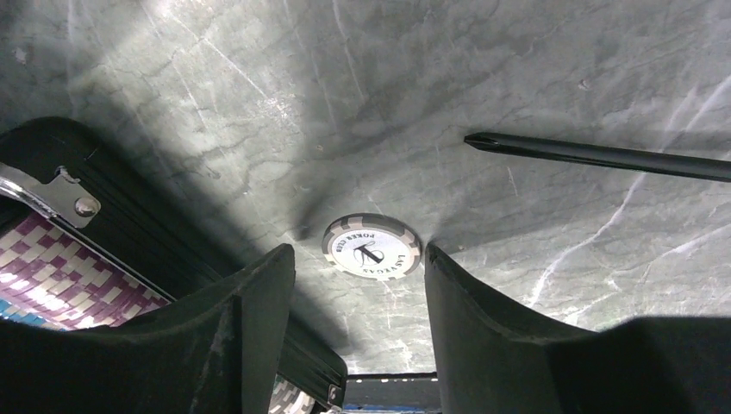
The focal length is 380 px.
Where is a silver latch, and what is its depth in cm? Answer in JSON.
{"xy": [59, 198], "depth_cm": 10.2}
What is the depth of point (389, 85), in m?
0.098
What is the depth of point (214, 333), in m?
0.072
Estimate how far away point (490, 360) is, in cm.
6.2
